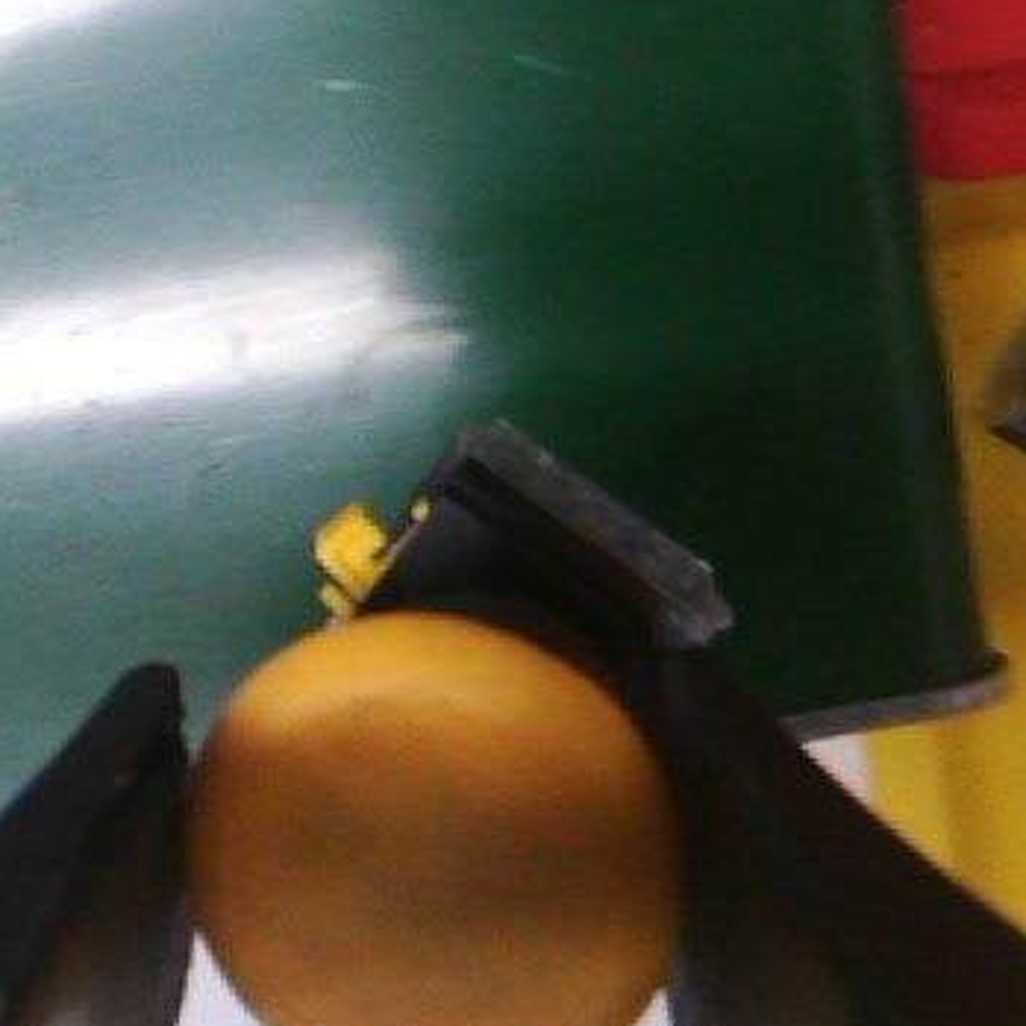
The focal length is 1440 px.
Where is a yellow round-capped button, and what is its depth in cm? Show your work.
Pixel: (430, 839)
Edges: (189, 856), (677, 856)
Span in pixels = 677 − 189 = 488 px
Actual span ≈ 3.3 cm
Distance from the camera = focal length × actual span ÷ span in pixels = 1440 × 3.3 ÷ 488 = 9.7 cm
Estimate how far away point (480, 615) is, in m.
0.12
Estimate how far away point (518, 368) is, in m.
0.24
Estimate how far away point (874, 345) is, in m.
0.24
